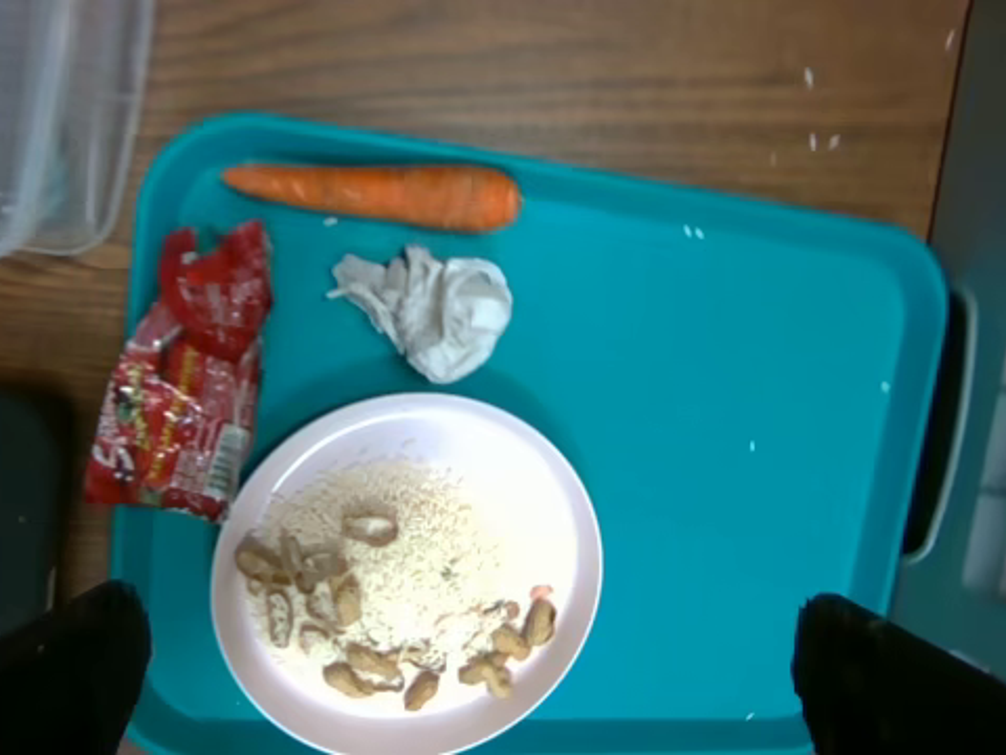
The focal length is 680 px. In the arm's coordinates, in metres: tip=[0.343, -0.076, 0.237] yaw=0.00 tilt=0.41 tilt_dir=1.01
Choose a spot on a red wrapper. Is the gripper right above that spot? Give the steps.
Red wrapper: at (181, 397)
Where the gripper would land: (362, 399)
Error right in the picture ≈ -0.077 m
Error up in the picture ≈ 0.003 m
Picture right, in the arm's axes = (cos(yaw), sin(yaw)) = (cos(0.00), sin(0.00)) = (1.000, 0.000)
Picture up, in the arm's axes = (-sin(yaw), cos(yaw)) = (0.000, 1.000)
Move = error right × picture right + error up × picture up = -0.077 × (1.000, 0.000) + 0.003 × (0.000, 1.000) = (-0.077, 0.003) m
Goal = tip + move = (0.343, -0.076) + (-0.077, 0.003) = (0.266, -0.073) m
Length of the move = √((-0.077)² + 0.003²) = 0.077 m
Lined up (within 0.02 m)? 0.077 ≥ 0.02, so no
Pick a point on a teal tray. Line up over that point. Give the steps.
Teal tray: at (715, 359)
Where the gripper would land: (362, 399)
Error right in the picture ≈ 0.186 m
Error up in the picture ≈ 0.015 m
Picture right, in the arm's axes = (cos(yaw), sin(yaw)) = (cos(0.00), sin(0.00)) = (1.000, 0.000)
Picture up, in the arm's axes = (-sin(yaw), cos(yaw)) = (0.000, 1.000)
Move = error right × picture right + error up × picture up = 0.186 × (1.000, 0.000) + 0.015 × (0.000, 1.000) = (0.186, 0.015) m
Goal = tip + move = (0.343, -0.076) + (0.186, 0.015) = (0.529, -0.061) m
Length of the move = √(0.186² + 0.015²) = 0.187 m
Lined up before moving (within 0.02 m)? 0.187 ≥ 0.02, so no
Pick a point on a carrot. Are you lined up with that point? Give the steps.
Carrot: at (451, 198)
Where the gripper would land: (362, 399)
Error right in the picture ≈ 0.038 m
Error up in the picture ≈ 0.089 m
Picture right, in the arm's axes = (cos(yaw), sin(yaw)) = (cos(0.00), sin(0.00)) = (1.000, 0.000)
Picture up, in the arm's axes = (-sin(yaw), cos(yaw)) = (0.000, 1.000)
Move = error right × picture right + error up × picture up = 0.038 × (1.000, 0.000) + 0.089 × (0.000, 1.000) = (0.038, 0.089) m
Goal = tip + move = (0.343, -0.076) + (0.038, 0.089) = (0.381, 0.013) m
Length of the move = √(0.038² + 0.089²) = 0.097 m
Lined up (within 0.02 m)? 0.097 ≥ 0.02, so no
